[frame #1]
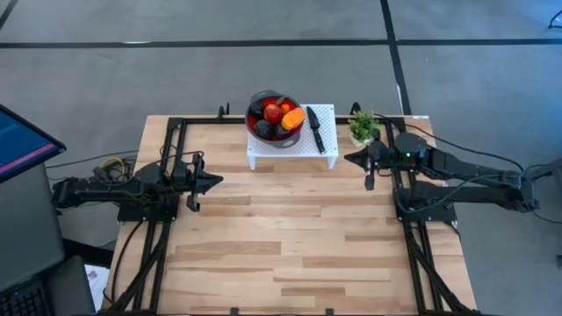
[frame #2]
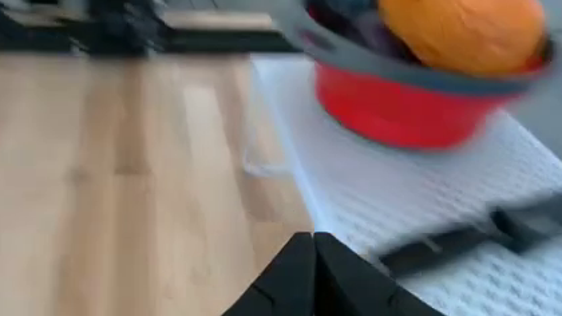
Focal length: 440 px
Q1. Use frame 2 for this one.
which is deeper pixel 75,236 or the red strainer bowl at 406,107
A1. pixel 75,236

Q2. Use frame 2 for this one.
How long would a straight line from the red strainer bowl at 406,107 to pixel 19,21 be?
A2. 66.9 cm

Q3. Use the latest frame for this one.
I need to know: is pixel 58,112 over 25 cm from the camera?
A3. yes

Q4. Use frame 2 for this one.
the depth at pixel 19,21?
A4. 68.7 cm

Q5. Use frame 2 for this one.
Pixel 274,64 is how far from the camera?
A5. 40.6 cm

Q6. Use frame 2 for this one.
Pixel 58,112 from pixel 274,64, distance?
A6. 30.3 cm

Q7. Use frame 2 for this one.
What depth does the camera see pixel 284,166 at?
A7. 51.2 cm

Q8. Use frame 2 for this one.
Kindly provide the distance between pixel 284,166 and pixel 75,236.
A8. 23.6 cm

